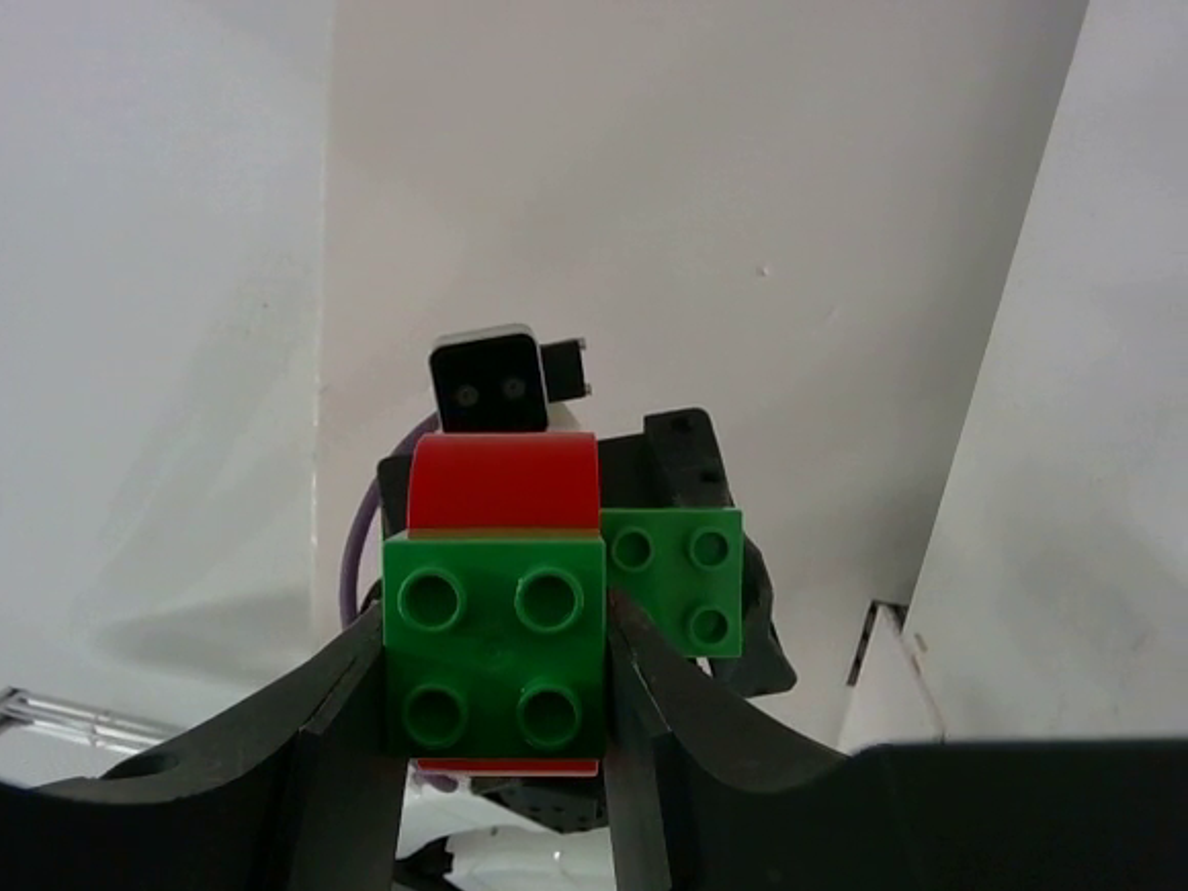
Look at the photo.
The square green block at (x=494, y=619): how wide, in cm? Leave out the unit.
3.1
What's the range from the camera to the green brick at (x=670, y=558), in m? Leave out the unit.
0.170
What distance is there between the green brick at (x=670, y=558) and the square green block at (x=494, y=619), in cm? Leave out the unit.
6.5
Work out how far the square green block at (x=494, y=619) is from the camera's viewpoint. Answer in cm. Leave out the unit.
11.6
